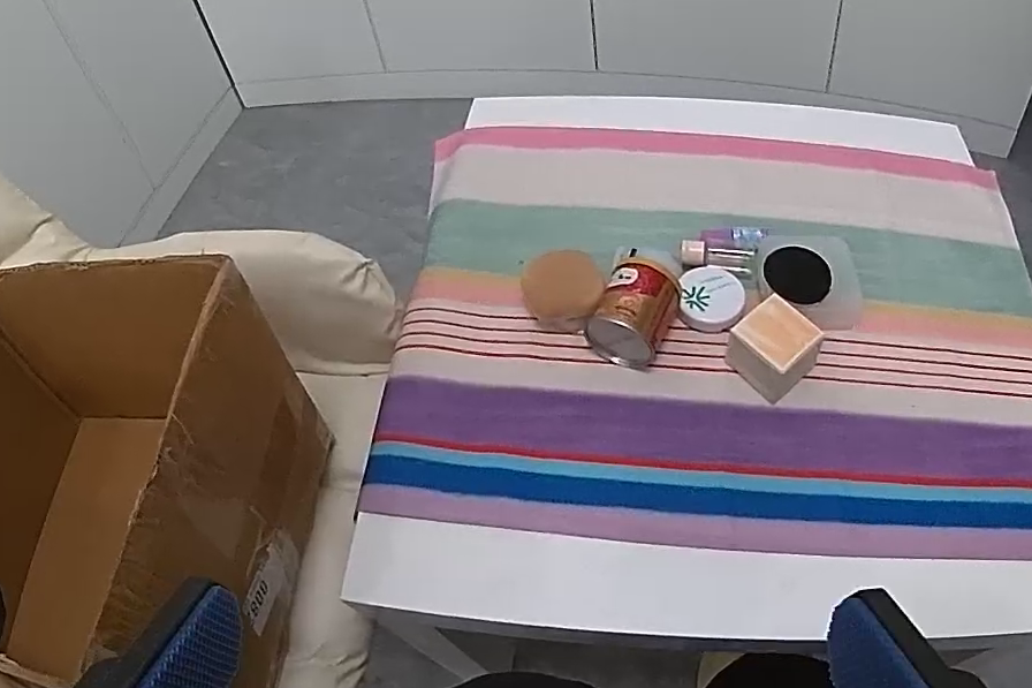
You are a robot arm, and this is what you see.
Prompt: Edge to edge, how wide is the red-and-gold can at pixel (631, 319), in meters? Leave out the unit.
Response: 0.053

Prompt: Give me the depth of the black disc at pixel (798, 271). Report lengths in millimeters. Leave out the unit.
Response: 522

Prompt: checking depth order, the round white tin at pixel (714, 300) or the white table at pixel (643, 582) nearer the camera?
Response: white table

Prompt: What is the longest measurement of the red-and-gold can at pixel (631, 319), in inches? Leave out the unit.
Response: 3.2

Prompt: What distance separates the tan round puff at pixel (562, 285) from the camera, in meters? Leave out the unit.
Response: 0.544

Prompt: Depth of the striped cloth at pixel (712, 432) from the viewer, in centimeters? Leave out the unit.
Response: 49.9

